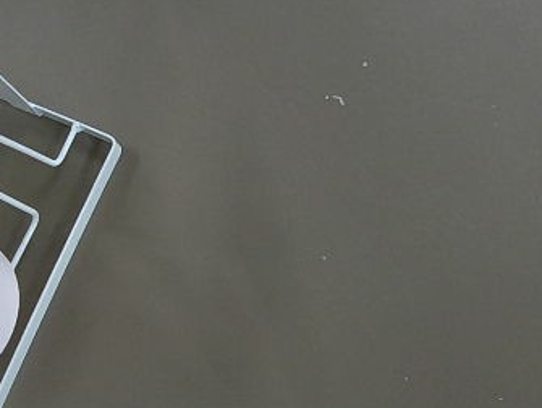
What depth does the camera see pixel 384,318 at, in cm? Depth: 40.6 centimeters.
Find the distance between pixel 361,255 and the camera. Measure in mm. Somewhere near 414 millimeters.
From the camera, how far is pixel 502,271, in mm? Roughly 409 millimeters.
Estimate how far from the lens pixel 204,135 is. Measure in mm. Close to 434 millimeters.
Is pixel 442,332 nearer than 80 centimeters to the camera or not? yes
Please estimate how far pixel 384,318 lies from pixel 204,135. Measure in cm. It's about 14.4 centimeters.
